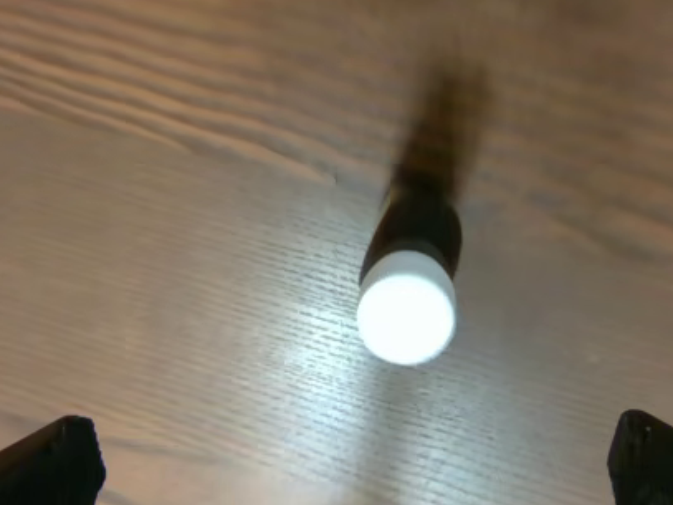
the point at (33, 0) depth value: 26.4 centimeters
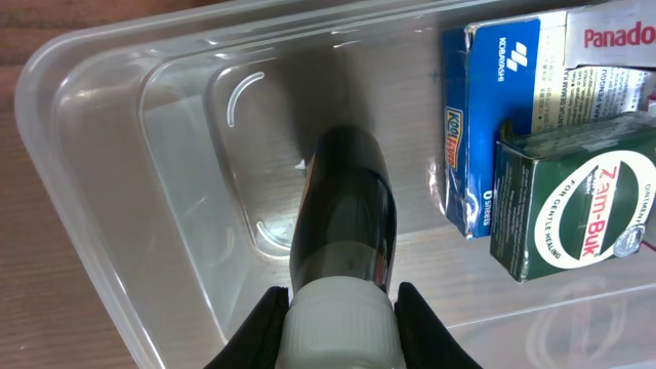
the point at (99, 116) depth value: 16.2 centimeters
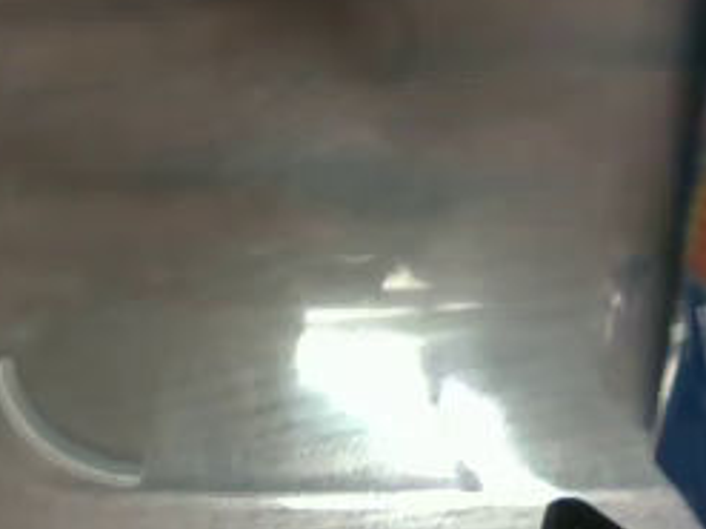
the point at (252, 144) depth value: 13.9 centimeters
